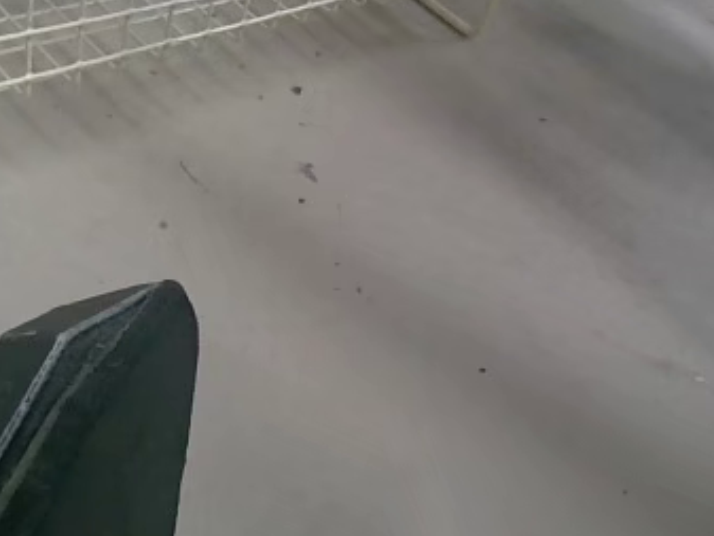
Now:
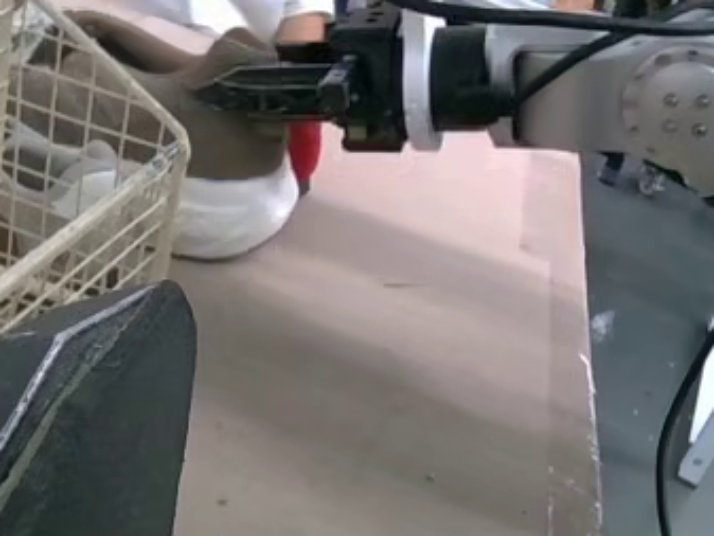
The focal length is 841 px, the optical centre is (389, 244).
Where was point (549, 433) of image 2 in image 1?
out of view
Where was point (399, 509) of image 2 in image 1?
[692, 181]
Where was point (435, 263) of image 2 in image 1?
out of view
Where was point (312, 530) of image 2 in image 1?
[613, 165]
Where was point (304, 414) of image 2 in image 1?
[620, 88]
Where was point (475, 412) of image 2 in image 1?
out of view
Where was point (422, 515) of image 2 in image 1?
[712, 193]
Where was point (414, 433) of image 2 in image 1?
out of view
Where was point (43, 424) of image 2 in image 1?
on the gripper
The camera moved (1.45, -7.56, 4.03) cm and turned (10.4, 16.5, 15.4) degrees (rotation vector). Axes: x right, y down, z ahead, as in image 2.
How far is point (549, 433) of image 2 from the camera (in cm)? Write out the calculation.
Same point in image 1: out of view, so can't triangulate
Estimated depth ≈ 35.7 cm
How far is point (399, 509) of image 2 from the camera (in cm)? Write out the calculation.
Same point in image 1: (692, 181)
Lens distortion: small
Without the rotation = (692, 181) rotated by (-10.4, -16.5, -15.4) degrees = (434, 290)
Disparity in y = 290 - 509 = -219 px
Pixels from centre = 290 - 244 = 46 px
Depth = (focal length * move down - pixels from centre * move ahead) / disparity = (841 * (-7.56) - 46 * 4.03) / (-219) = (-6357.96 - 185.38) / (-219) = -6543.34 / (-219) = 29.9 cm
